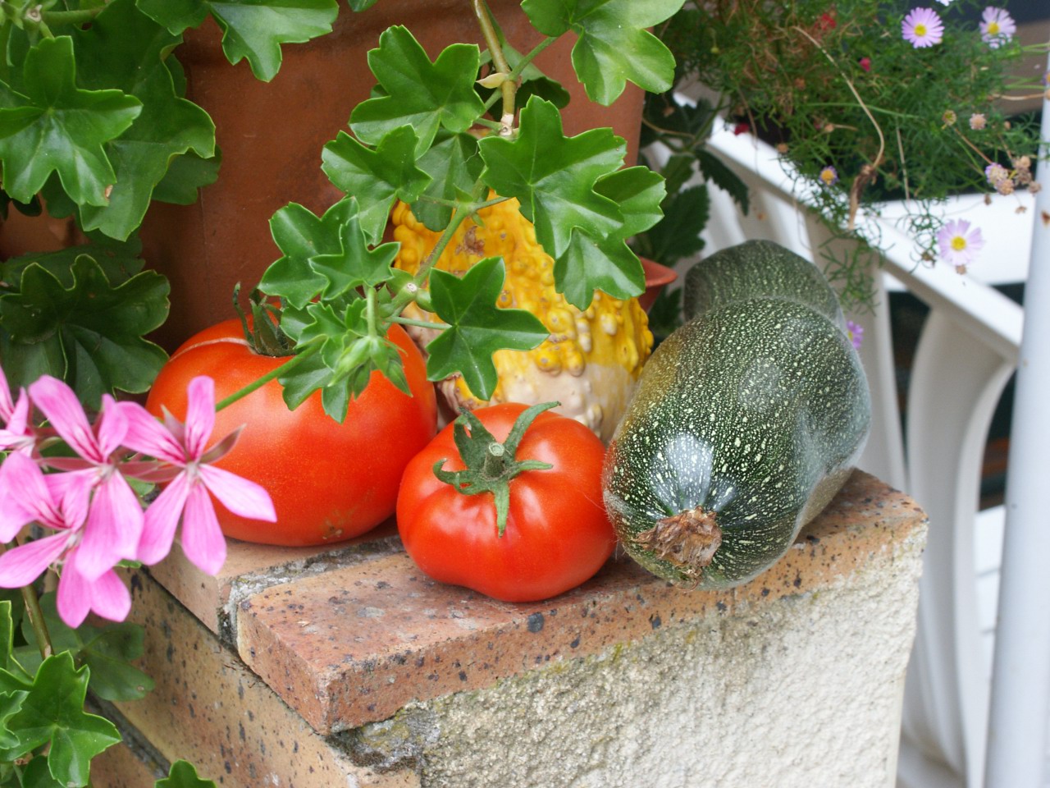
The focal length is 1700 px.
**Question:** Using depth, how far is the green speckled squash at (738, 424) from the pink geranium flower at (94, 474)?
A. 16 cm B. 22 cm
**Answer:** B.

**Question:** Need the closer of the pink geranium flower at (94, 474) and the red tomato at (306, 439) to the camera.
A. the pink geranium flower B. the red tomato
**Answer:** A.

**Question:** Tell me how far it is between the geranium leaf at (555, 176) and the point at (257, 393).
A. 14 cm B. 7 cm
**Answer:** A.

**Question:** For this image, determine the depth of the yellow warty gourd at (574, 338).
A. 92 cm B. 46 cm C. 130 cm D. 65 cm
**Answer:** D.

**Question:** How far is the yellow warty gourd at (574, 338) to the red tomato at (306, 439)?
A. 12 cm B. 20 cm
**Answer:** A.

